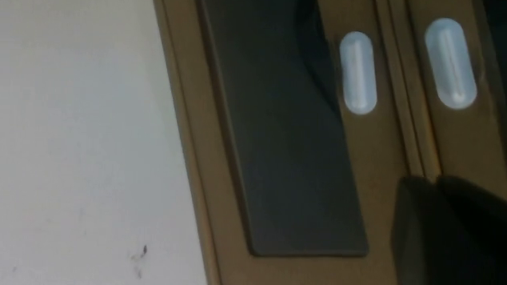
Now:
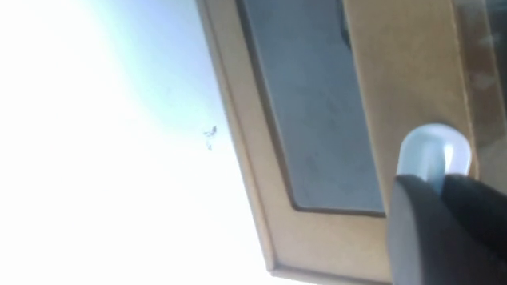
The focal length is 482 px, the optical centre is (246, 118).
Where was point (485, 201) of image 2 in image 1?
on the gripper
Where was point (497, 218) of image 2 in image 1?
on the gripper
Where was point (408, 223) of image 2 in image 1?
on the gripper
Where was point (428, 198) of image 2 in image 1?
on the gripper
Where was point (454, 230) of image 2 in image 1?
on the gripper
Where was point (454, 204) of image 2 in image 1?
on the gripper
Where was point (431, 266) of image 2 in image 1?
on the gripper
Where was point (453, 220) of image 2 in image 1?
on the gripper
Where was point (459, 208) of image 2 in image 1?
on the gripper
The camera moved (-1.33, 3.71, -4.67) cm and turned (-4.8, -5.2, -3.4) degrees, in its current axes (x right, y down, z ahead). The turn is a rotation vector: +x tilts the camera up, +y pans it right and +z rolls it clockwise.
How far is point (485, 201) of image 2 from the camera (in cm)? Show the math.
Match in image 1: it moves with the camera, so can't triangulate
Depth by eye ≈ 9.8 cm
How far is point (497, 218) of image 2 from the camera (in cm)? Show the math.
Match in image 1: it moves with the camera, so can't triangulate
Depth by eye ≈ 9.1 cm
